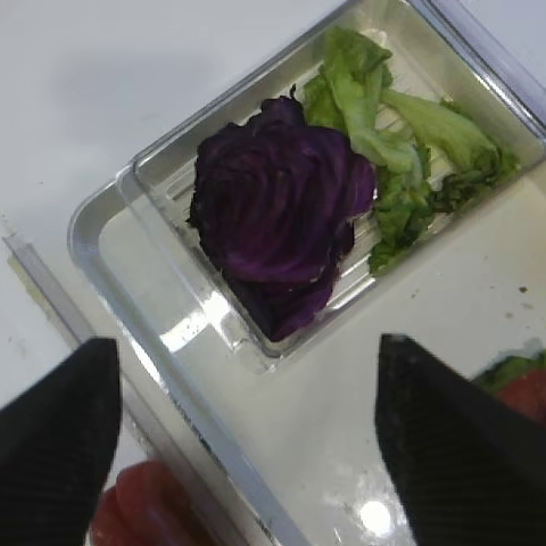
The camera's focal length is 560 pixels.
Teleop here, how wide is the dark purple cabbage leaf so I can set the jaws?
Answer: 10.1 cm
How far are the red slice at x=545, y=393 and the dark purple cabbage leaf at x=282, y=184 from each other?
Answer: 17.2 cm
